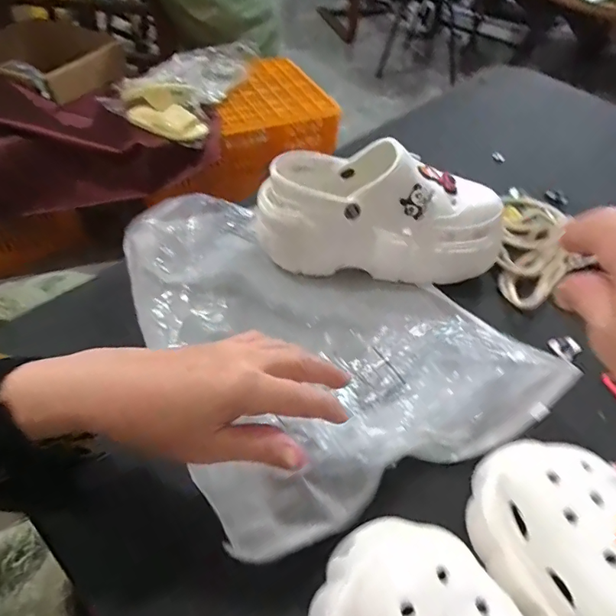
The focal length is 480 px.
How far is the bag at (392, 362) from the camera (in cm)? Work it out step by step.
Endpoints: (226, 544), (581, 372)
True span ~ 34.8 cm
Span in pixels = sqrt((581 - 226)**2 + (544 - 372)**2) = 394 px
Distance from the camera = focal length * true span / span in pixels = 480 * 34.8 / 394 = 42.4 cm
